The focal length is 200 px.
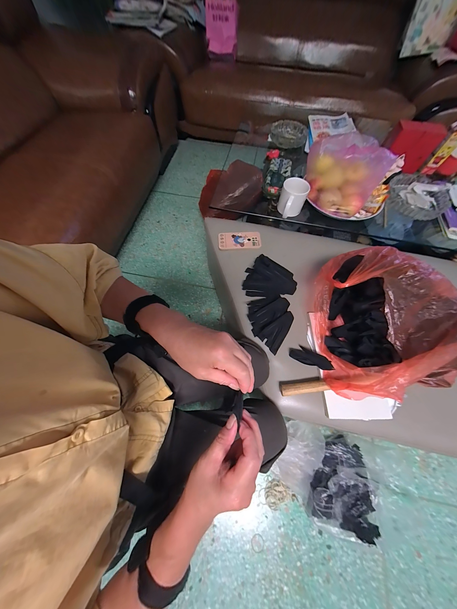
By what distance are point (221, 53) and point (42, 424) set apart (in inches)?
72.85

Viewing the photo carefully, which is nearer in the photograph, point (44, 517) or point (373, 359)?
point (44, 517)

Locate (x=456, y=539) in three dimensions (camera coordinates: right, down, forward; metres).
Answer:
(0.798, 0.823, 0.684)

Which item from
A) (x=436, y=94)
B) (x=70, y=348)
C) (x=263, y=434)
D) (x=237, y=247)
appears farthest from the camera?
(x=436, y=94)

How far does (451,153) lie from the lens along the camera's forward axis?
2.556ft

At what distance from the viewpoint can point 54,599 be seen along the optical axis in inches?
6.95

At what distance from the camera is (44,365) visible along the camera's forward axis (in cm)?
20.0

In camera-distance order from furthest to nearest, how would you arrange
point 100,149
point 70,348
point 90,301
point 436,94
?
1. point 436,94
2. point 100,149
3. point 90,301
4. point 70,348

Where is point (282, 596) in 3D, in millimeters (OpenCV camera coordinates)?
(172, 922, 618)

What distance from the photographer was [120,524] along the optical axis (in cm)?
32.1

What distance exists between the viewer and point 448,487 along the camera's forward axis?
733 mm

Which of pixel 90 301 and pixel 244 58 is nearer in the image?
pixel 90 301

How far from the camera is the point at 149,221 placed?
1172mm

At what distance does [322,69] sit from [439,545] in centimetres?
253.7

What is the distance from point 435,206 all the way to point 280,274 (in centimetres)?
68.9

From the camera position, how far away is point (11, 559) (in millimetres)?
149

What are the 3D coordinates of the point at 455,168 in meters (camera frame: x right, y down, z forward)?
(0.957, -0.576, 0.826)

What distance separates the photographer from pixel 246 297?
62.9cm

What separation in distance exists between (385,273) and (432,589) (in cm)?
106.0

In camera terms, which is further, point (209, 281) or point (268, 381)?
point (209, 281)

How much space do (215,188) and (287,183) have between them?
1.437ft

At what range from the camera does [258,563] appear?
0.64 m

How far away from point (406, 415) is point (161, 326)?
67.7 centimetres
